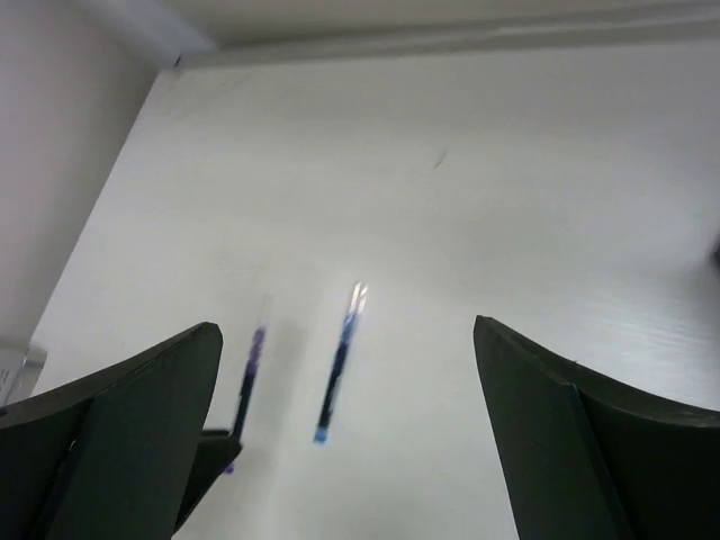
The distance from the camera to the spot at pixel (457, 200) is 38.8 cm.
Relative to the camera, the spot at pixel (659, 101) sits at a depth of 33.5 cm.
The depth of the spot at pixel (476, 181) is 38.6 cm.
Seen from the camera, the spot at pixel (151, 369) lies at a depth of 10.2 cm.
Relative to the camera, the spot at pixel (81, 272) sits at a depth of 62.8 cm.
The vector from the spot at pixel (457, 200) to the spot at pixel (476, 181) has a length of 2.3 cm.
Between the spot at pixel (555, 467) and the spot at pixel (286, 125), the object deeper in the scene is the spot at pixel (286, 125).
